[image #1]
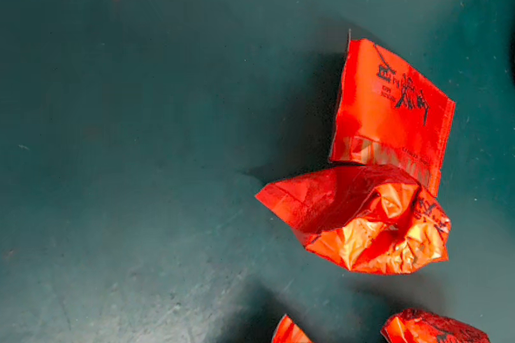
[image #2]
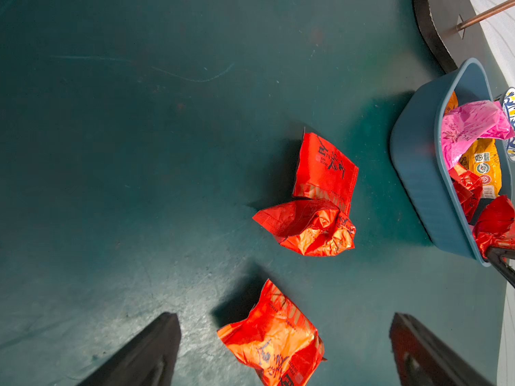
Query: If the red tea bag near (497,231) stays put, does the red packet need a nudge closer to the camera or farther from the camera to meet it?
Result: farther
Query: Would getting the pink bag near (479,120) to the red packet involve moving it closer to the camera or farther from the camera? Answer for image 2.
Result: closer
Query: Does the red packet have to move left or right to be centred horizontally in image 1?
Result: left
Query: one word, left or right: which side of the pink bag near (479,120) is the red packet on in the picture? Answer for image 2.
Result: left
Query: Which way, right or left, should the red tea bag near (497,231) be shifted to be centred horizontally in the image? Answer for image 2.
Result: left
